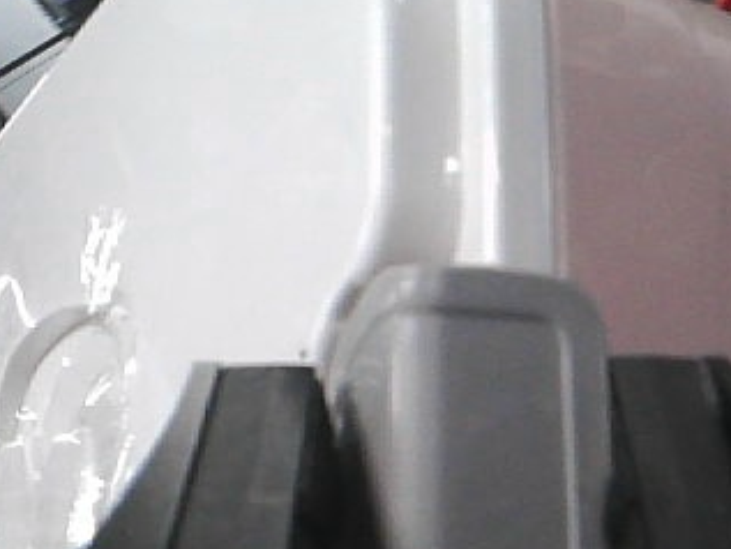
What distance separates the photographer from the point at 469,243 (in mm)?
131

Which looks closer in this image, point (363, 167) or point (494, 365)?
point (494, 365)

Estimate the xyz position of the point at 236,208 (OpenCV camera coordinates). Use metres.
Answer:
(-0.019, -0.010, 0.168)

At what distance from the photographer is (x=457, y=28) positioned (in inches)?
5.61

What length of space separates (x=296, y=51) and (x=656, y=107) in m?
0.05

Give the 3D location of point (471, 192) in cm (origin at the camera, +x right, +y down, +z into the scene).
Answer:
(1.2, -1.0, 13.3)

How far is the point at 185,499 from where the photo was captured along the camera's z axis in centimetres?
9.0

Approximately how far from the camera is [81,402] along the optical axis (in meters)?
0.21

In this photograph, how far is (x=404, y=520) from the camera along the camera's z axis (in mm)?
98

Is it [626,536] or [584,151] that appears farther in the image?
[584,151]

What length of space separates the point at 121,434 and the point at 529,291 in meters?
0.11

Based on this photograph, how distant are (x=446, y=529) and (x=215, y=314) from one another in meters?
0.08

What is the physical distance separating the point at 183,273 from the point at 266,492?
0.10 m

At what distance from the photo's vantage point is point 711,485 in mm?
90

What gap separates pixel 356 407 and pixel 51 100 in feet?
0.58

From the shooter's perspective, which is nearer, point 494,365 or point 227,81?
point 494,365

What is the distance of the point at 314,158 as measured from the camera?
0.493 feet

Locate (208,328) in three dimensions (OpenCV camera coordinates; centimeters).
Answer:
(-2.3, 0.8, 17.0)

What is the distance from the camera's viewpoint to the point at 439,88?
0.455 ft

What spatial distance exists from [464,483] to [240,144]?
0.289ft

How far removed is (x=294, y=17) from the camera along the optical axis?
16.5 centimetres

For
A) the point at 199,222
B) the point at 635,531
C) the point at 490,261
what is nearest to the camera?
the point at 635,531

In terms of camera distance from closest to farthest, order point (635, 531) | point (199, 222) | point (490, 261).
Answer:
1. point (635, 531)
2. point (490, 261)
3. point (199, 222)
